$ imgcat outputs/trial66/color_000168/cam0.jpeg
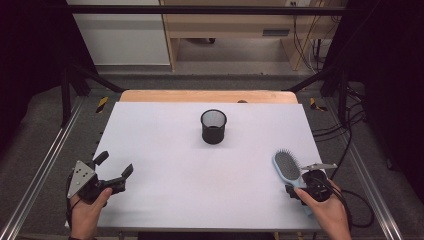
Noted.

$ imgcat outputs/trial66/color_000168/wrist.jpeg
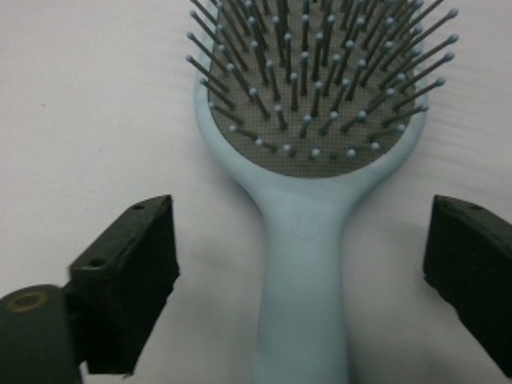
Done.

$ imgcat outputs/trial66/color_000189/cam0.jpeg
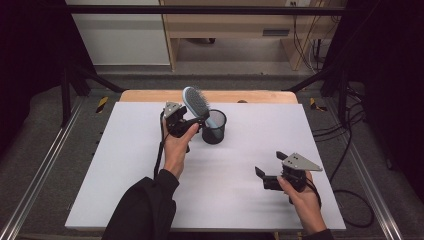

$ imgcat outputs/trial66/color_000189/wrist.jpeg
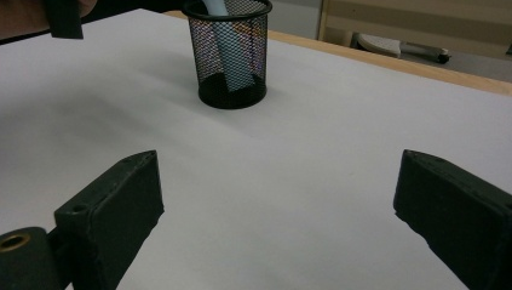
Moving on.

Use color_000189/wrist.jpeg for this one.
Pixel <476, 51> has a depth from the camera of 1125 mm.
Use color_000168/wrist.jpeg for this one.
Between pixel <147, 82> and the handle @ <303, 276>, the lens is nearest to the handle @ <303, 276>.
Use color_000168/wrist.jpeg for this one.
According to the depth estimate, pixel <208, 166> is 126 mm from the camera.
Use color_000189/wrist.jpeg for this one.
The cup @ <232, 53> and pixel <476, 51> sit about 1338 mm from each other.
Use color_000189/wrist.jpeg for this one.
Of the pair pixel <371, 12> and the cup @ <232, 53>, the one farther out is pixel <371, 12>.
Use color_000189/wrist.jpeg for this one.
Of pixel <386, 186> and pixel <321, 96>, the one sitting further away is pixel <321, 96>.
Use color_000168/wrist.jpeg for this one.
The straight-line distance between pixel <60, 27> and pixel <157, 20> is 39 mm.
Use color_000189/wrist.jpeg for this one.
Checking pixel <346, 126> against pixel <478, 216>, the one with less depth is pixel <478, 216>.
